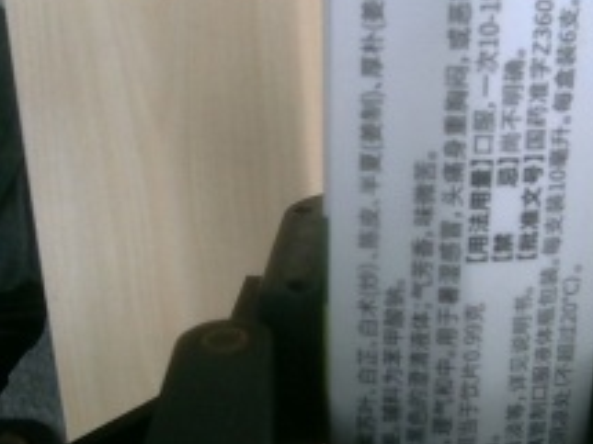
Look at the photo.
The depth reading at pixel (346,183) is 6.3 cm.
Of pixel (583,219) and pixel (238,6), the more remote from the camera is pixel (238,6).
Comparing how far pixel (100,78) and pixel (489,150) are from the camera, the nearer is pixel (489,150).
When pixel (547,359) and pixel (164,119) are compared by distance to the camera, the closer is pixel (547,359).
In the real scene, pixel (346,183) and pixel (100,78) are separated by 24.1 cm, point to point.
